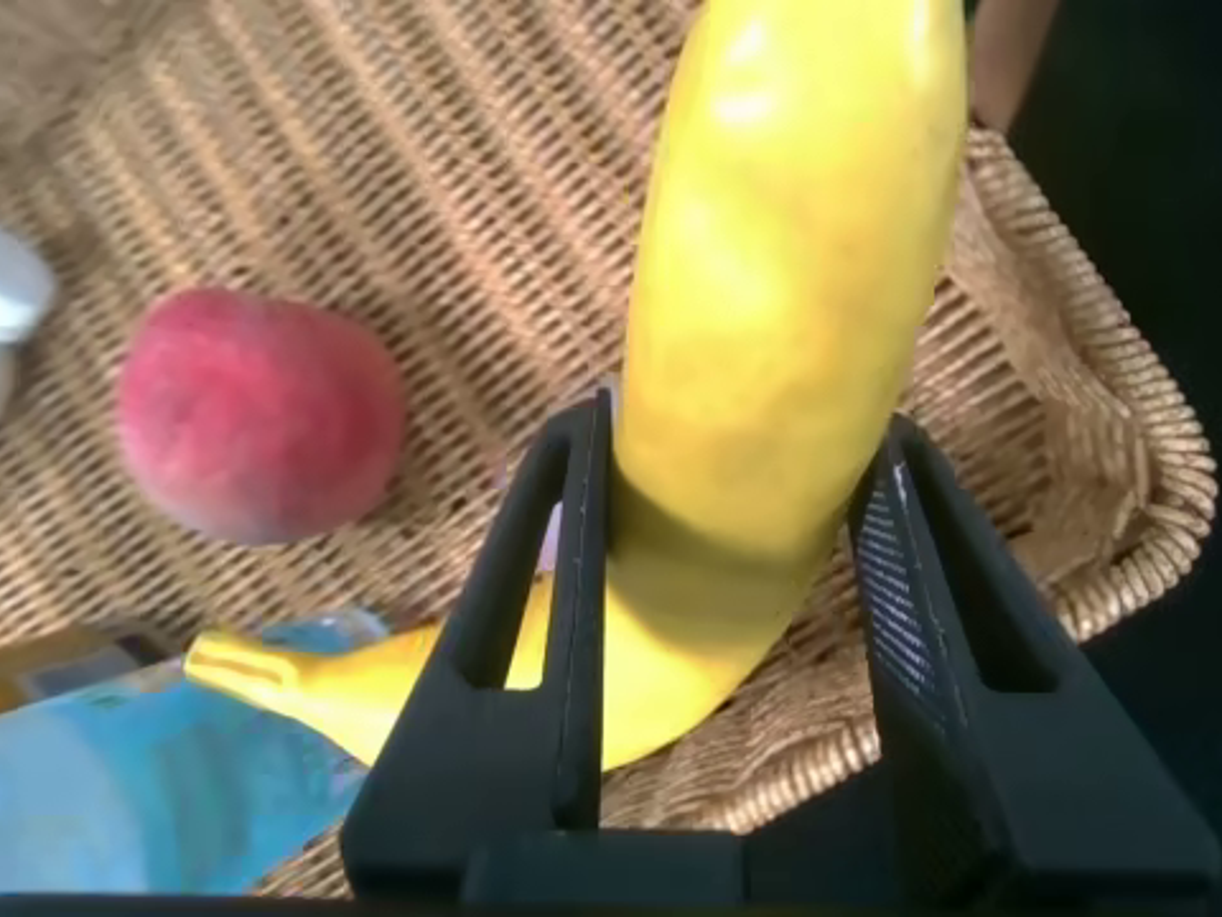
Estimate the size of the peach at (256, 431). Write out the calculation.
Real size: about 6.2 cm
Edges: (236, 540), (282, 300)
Size in the image = sqrt((282 - 236)^2 + (540 - 300)^2) = 244 px
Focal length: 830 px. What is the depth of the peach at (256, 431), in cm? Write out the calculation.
Depth = focal length * real size / size in the image = 830 * 6.2 / 244 = 21.1 cm
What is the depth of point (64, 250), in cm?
28.1
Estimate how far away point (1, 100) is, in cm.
26.4
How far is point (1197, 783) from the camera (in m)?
0.217
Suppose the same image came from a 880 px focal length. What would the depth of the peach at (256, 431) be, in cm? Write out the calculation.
Depth = focal length * real size / size in the image = 880 * 6.2 / 244 = 22.4 cm
